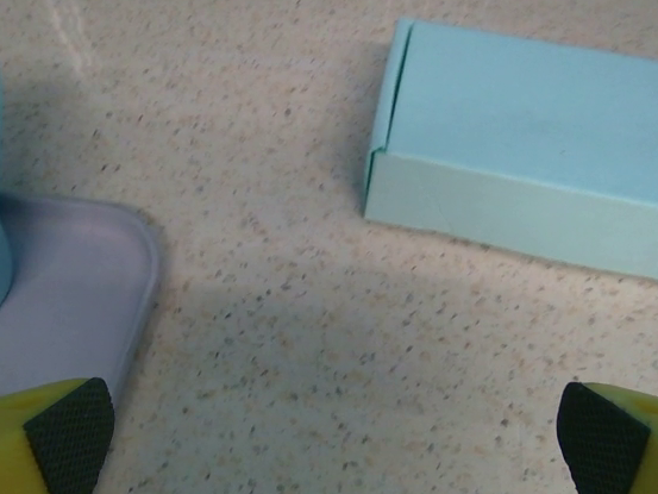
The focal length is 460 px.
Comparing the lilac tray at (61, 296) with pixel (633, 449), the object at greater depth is the lilac tray at (61, 296).
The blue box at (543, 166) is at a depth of 18.7 cm.
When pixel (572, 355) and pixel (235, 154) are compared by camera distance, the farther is pixel (235, 154).
